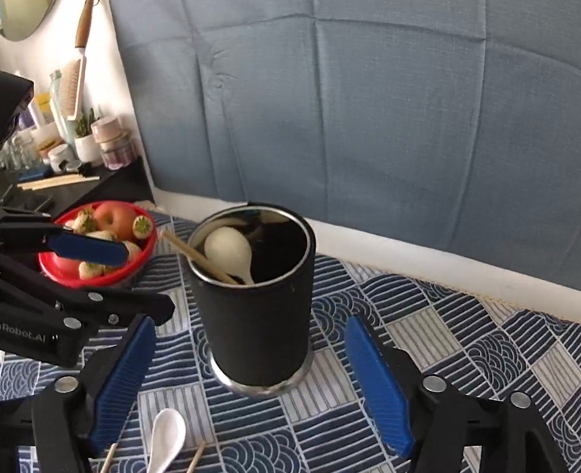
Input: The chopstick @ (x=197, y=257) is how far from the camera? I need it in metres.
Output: 0.241 metres.
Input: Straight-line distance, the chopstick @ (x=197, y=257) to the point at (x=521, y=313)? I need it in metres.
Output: 0.424 metres.
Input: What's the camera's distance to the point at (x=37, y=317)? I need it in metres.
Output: 0.092 metres.
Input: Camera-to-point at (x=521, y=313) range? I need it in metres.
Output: 0.364 metres.
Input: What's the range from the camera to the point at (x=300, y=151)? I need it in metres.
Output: 0.463 metres.
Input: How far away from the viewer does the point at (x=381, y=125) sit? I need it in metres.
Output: 0.387 metres.
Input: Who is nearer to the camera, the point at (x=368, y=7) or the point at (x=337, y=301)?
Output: The point at (x=368, y=7).
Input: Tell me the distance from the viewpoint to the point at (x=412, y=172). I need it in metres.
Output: 0.408 metres.
